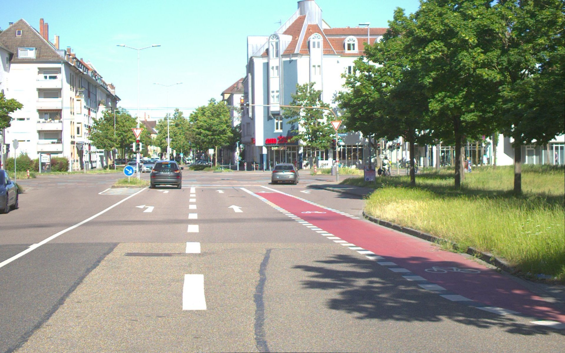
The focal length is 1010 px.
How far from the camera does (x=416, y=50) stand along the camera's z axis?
43838 millimetres

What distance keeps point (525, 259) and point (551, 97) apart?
13.3 meters

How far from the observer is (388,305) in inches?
440

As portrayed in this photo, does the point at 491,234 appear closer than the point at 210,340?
No

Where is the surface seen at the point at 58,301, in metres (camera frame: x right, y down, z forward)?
(-2.46, 1.41, 11.17)

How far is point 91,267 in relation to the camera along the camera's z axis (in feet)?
48.1

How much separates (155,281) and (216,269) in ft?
5.20

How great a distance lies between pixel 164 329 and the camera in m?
9.33

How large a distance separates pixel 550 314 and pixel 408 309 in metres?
1.45

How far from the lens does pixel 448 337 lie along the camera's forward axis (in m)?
8.97

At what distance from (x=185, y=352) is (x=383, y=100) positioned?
142 ft

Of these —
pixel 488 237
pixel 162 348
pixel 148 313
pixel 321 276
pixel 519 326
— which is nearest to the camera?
pixel 162 348

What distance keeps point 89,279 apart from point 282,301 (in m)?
3.15

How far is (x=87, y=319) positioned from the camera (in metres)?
9.85

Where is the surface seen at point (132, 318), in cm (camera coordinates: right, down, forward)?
(-146, 143, 995)

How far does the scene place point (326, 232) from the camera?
22.5 meters

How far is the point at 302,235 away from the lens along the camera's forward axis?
72.1ft

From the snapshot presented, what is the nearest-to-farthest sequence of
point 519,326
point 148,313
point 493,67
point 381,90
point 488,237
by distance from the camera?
1. point 519,326
2. point 148,313
3. point 488,237
4. point 493,67
5. point 381,90

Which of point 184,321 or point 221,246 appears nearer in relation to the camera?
point 184,321

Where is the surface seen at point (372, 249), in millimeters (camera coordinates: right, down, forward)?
(1669, 1367, 18214)

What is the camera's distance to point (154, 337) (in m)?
8.89

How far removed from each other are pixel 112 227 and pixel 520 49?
54.8 ft

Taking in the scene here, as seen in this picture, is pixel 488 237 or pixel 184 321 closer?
pixel 184 321
